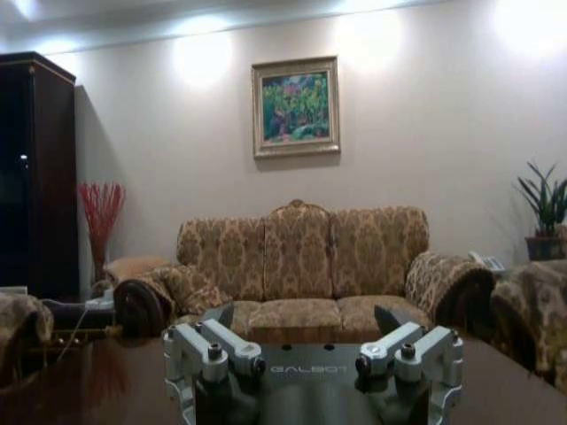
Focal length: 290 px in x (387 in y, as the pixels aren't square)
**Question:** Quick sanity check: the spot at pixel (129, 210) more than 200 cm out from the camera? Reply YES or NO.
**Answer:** YES

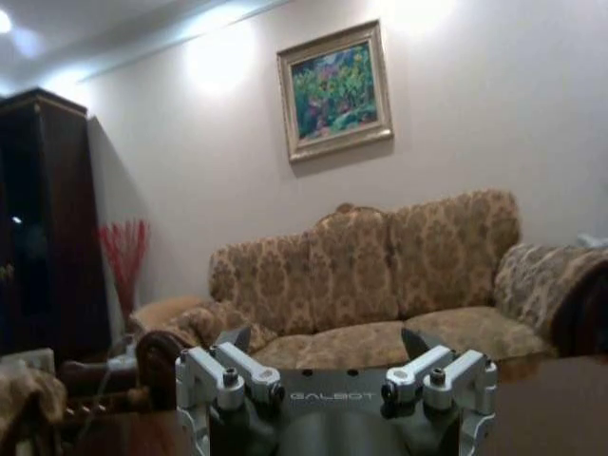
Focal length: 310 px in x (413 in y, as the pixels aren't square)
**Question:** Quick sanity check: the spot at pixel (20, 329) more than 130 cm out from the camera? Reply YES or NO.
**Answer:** YES

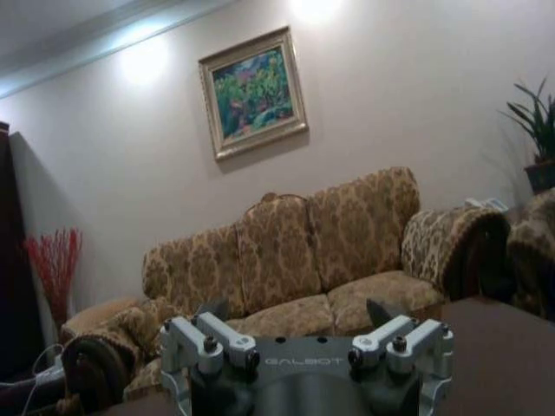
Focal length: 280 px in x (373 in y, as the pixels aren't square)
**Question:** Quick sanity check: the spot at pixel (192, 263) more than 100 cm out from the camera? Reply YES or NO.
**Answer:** YES

